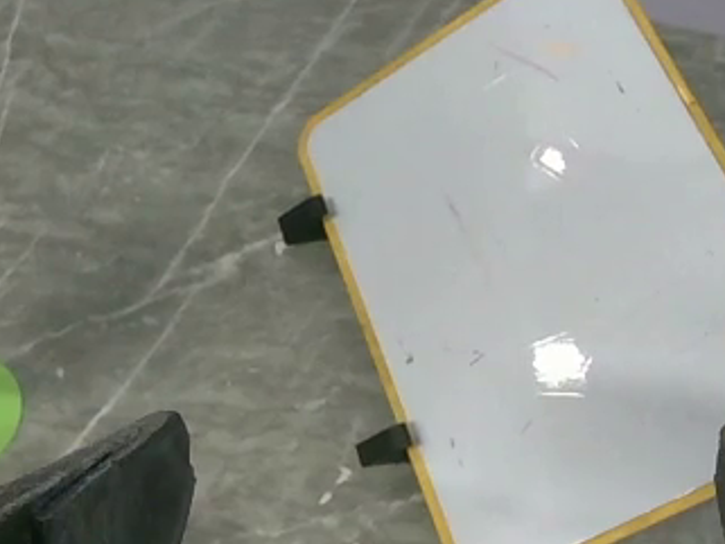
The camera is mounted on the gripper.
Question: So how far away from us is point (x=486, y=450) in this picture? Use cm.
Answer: Estimated at 43.9 centimeters.

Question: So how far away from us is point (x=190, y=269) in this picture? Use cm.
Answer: Estimated at 53.9 centimeters.

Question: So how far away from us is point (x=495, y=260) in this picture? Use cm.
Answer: Estimated at 46.3 centimeters.

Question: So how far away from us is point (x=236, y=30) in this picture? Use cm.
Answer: Estimated at 63.3 centimeters.

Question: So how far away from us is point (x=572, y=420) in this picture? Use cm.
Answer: Estimated at 42.0 centimeters.

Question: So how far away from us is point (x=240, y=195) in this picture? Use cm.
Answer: Estimated at 56.6 centimeters.

